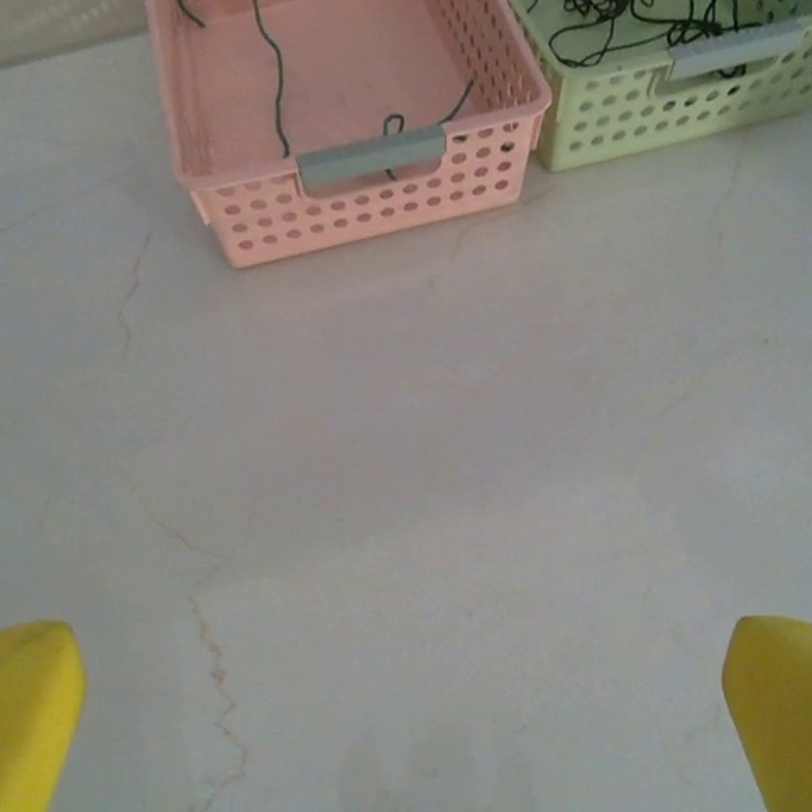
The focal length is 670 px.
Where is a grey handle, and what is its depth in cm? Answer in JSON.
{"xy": [396, 151], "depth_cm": 34.8}
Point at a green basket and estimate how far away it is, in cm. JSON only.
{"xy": [655, 93], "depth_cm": 39.2}
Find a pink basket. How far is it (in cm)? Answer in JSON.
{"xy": [366, 60], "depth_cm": 50.2}
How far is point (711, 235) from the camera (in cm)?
41.1
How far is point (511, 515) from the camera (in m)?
0.339
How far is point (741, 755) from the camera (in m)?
0.283
